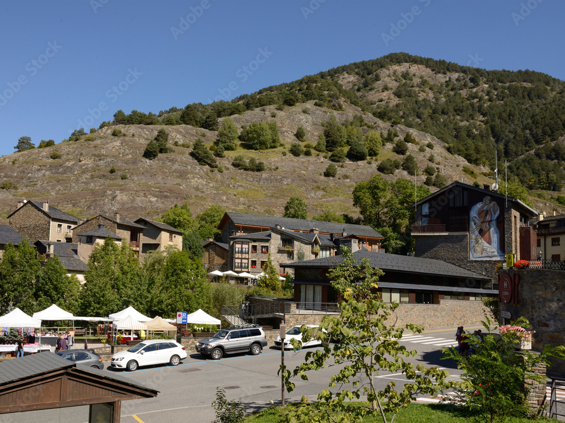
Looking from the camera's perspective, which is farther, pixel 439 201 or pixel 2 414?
pixel 439 201

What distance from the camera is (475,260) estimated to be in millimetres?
52855

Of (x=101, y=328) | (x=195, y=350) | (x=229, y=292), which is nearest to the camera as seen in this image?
(x=195, y=350)

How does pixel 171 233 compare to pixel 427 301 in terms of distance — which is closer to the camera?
pixel 427 301

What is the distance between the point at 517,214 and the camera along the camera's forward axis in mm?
52369

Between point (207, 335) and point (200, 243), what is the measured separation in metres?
45.9

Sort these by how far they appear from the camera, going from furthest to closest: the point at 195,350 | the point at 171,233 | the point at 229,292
the point at 171,233
the point at 229,292
the point at 195,350

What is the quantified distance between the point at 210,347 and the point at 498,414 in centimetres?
1801

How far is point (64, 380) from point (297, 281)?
1442 inches

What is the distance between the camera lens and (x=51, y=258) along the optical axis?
142 feet

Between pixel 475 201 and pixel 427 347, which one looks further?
pixel 475 201

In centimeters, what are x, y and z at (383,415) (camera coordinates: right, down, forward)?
(161, 327, 725)

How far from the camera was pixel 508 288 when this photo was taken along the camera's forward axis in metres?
21.9

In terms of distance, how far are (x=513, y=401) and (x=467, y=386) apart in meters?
6.41

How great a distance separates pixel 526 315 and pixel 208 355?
56.4ft

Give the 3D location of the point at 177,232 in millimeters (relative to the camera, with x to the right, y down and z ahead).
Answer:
(-17216, 3385, 73176)

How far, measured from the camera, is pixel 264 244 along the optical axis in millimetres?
66577

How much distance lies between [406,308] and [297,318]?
374 inches

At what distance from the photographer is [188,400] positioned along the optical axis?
55.2ft

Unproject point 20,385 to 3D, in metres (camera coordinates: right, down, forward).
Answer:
(-3.79, 2.52, 6.42)

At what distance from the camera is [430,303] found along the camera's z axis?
1668 inches

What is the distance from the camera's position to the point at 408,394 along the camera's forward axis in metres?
7.32

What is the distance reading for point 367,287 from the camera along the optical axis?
2158cm
